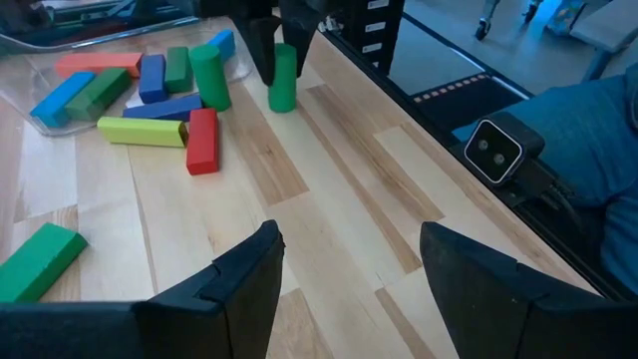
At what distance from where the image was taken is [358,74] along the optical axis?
394 mm

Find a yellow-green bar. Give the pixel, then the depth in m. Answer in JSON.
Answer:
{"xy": [145, 130], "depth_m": 0.288}

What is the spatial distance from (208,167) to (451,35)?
2.29m

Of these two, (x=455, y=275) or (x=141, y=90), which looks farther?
(x=141, y=90)

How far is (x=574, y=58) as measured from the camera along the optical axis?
1969mm

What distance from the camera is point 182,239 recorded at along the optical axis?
24.2 cm

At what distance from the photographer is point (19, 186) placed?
270mm

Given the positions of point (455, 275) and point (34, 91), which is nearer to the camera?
point (455, 275)

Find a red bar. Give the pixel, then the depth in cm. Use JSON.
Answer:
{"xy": [200, 140], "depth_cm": 29.2}

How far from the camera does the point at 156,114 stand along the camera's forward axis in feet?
1.03

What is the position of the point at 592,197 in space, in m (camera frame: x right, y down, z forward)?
(0.486, 0.027, 0.573)

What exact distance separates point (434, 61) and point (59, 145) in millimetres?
1967

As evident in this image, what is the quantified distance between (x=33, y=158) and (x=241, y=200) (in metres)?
0.20

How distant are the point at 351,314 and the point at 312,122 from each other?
0.20m

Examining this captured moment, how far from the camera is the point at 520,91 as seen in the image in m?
1.73

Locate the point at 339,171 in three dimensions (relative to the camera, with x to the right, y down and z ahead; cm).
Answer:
(1.5, -1.0, 29.0)

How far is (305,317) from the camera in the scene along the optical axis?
0.21 metres

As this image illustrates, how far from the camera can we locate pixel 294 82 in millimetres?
328

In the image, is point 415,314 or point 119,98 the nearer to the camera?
point 415,314
